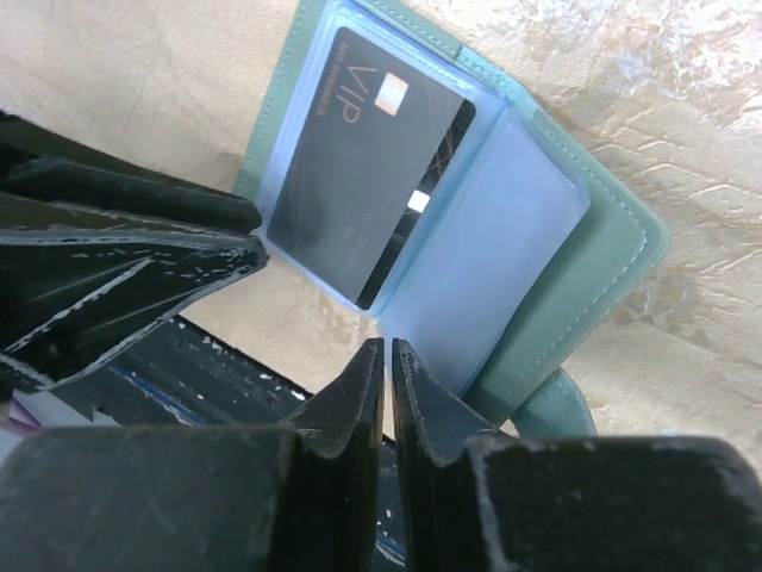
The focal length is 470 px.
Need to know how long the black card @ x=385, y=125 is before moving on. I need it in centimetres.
Around 8 centimetres.

